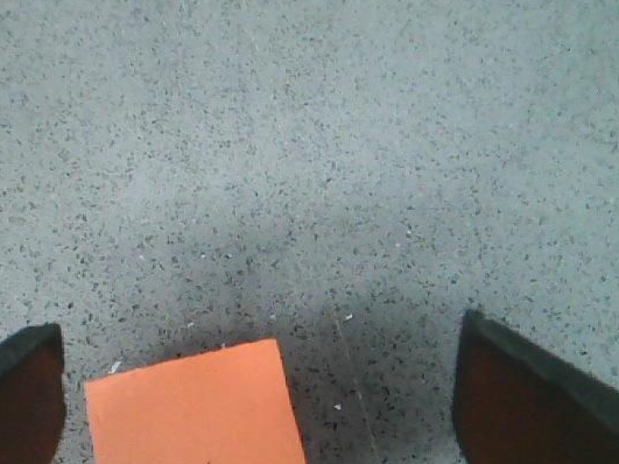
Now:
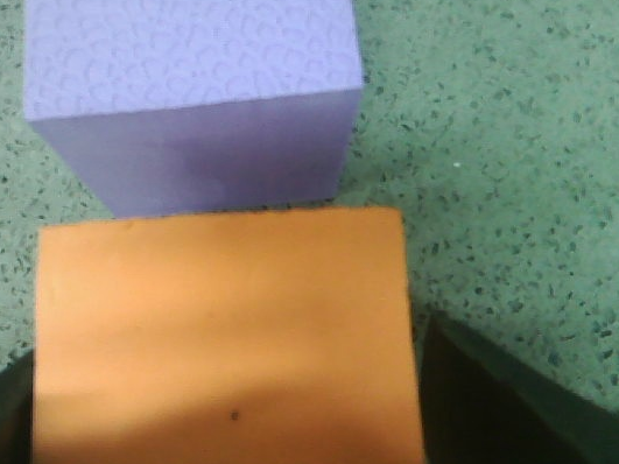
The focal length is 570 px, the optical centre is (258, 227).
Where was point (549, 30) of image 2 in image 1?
out of view
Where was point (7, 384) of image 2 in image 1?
on the gripper
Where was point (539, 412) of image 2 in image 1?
on the gripper
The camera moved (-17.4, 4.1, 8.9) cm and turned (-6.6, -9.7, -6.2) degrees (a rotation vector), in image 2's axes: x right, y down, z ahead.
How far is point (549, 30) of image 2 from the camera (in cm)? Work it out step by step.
In image 1: out of view, so can't triangulate
Estimated depth ≈ 16.9 cm
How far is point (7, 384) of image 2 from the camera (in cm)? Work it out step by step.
In image 1: it moves with the camera, so can't triangulate
Estimated depth ≈ 8.6 cm
